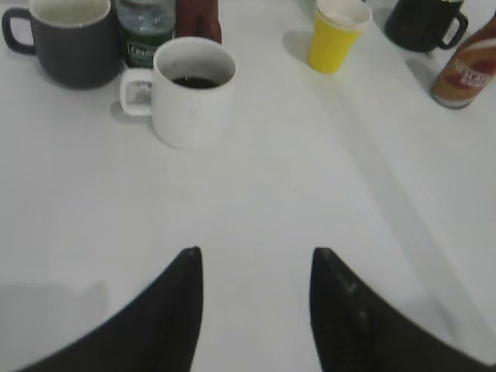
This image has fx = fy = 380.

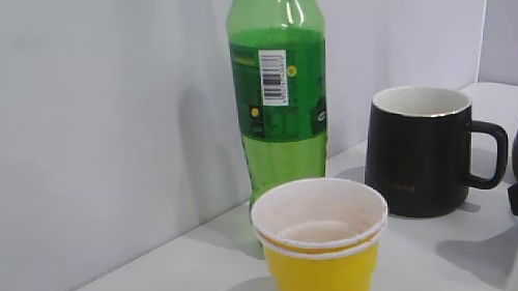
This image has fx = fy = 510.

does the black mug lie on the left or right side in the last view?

Right

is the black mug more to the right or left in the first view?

Left

